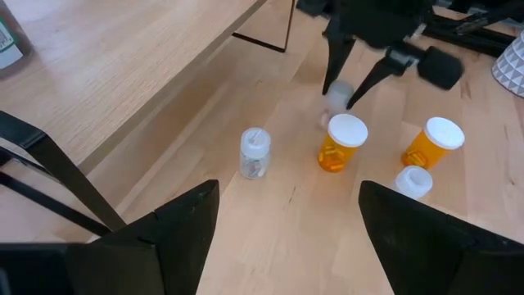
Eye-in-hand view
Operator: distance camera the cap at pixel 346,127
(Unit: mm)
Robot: 309
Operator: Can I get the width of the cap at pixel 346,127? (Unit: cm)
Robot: 4.5
